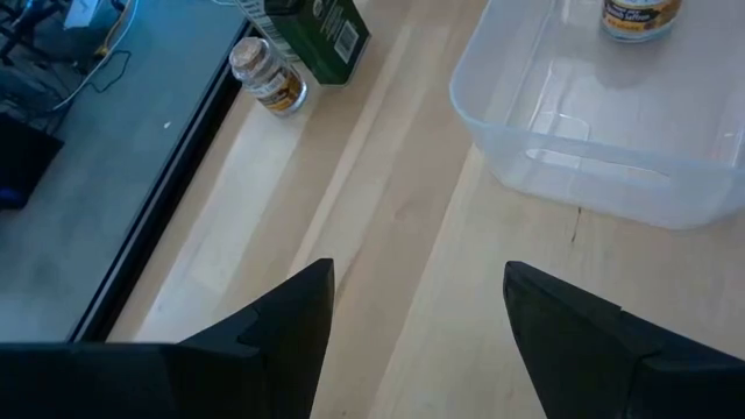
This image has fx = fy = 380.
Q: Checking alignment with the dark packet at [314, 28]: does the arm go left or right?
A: left
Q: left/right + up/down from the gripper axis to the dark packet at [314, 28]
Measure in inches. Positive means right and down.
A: [-2.2, -3.5]
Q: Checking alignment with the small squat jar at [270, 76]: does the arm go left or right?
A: left
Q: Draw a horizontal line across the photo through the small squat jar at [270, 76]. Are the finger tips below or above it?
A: below
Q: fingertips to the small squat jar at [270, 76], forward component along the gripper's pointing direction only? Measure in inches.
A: 8.7
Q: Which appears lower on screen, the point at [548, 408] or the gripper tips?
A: the point at [548, 408]
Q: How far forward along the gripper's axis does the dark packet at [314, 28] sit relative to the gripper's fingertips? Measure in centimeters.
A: 20.3
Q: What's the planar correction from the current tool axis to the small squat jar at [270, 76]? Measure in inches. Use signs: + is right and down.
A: [-3.7, -2.2]
